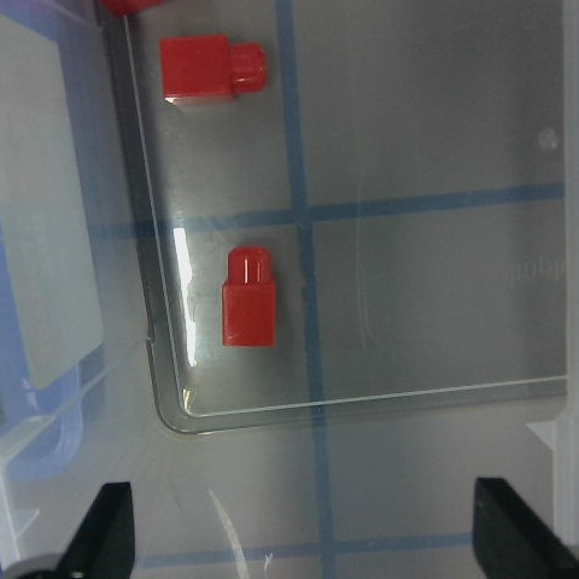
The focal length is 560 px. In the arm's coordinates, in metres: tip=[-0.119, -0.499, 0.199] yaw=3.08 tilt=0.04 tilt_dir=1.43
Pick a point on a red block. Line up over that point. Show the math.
Red block: pixel (249, 288)
Spot straight below the gripper: (278, 332)
Offset right in the image ~ -0.018 m
Offset up in the image ~ 0.035 m
Image right, in the arm's axes = (cos(yaw), sin(yaw)) = (cos(3.08), sin(3.08)) = (-0.998, 0.062)
Image up, in the arm's axes = (-sin(yaw), cos(yaw)) = (-0.062, -0.998)
Move = offset right * image right + offset up * image up = -0.018 * (-0.998, 0.062) + 0.035 * (-0.062, -0.998) = (0.016, -0.036) m
Target = tip + move = (-0.119, -0.499) + (0.016, -0.036) = (-0.103, -0.535) m
Distance to move = sqrt(0.016**2 + (-0.036)**2) = 0.039 m
Already lined up (within 0.02 m)? 0.039 >= 0.02, so no
